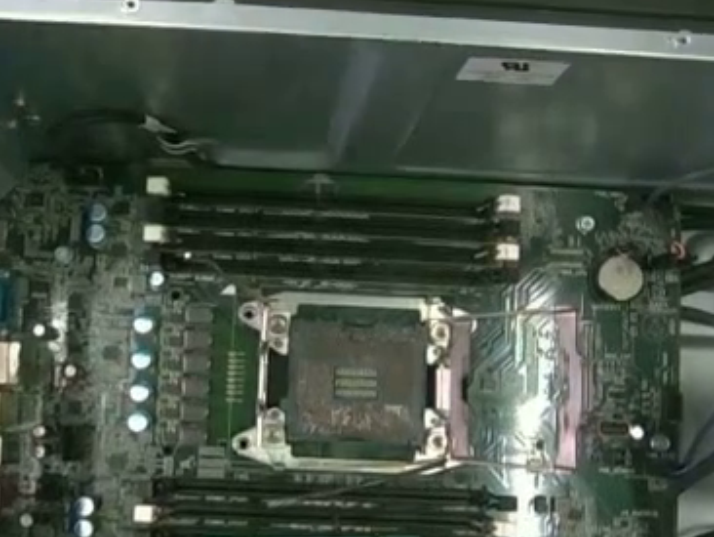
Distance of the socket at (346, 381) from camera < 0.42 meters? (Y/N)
Y.
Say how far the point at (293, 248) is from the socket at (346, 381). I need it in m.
0.062 meters.
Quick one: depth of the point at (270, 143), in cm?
31.0 centimeters.
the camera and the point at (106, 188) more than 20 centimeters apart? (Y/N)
Y.
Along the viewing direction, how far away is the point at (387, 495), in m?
0.327 meters.
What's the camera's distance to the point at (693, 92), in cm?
24.3 centimeters.
